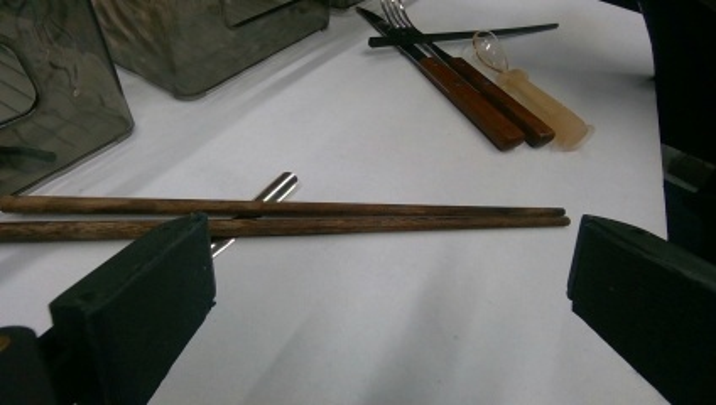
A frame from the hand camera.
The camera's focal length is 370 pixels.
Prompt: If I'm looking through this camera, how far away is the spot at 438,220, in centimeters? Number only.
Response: 17.5

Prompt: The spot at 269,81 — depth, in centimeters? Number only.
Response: 23.5

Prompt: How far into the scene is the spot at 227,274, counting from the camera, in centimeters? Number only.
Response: 14.4

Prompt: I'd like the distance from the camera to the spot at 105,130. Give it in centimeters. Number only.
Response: 17.1

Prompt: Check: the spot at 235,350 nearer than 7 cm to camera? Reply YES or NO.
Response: NO

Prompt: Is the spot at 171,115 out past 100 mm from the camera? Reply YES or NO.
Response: YES

